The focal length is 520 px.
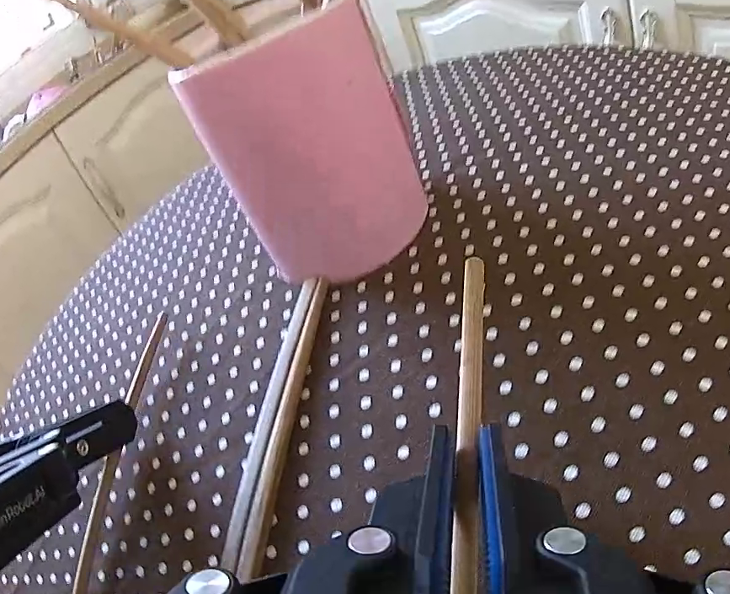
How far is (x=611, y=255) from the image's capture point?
0.18m

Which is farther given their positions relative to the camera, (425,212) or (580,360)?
(425,212)

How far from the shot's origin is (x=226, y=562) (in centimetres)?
15.2

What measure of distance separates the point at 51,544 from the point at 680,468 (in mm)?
255

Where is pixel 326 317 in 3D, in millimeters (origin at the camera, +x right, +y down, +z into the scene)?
(-16, 8, 220)

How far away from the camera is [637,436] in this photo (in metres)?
0.13

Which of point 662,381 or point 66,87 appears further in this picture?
point 66,87

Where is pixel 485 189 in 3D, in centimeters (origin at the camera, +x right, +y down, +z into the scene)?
(5.6, -5.1, 24.0)

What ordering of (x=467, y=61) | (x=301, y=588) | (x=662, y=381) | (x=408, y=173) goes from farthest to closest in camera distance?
(x=467, y=61)
(x=408, y=173)
(x=662, y=381)
(x=301, y=588)

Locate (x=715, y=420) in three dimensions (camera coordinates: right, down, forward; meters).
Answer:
(0.099, 0.036, 0.122)

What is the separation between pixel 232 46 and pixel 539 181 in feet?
0.52

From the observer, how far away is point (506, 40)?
0.61 m

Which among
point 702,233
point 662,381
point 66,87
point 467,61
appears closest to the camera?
point 662,381

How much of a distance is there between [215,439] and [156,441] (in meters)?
0.04

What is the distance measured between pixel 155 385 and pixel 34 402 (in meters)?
0.12

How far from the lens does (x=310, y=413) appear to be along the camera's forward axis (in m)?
0.19

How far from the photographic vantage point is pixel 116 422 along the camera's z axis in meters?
0.19

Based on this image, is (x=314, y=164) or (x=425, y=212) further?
(x=425, y=212)

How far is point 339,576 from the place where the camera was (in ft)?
0.23

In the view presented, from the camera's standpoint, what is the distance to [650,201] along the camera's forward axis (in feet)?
0.64

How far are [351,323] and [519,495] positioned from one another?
0.417 ft

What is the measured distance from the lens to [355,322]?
21.0 centimetres

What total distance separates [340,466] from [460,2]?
0.65 metres
